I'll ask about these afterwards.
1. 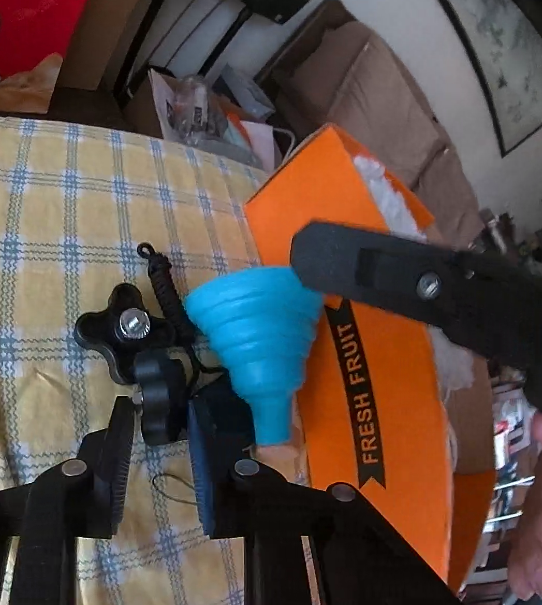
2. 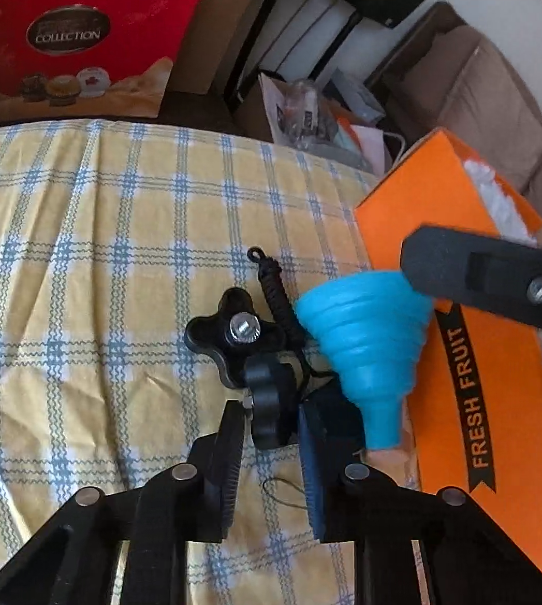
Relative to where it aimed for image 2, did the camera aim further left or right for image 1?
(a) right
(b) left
(a)
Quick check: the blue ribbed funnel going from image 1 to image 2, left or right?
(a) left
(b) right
(b)
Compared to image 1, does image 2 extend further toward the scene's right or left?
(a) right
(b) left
(b)
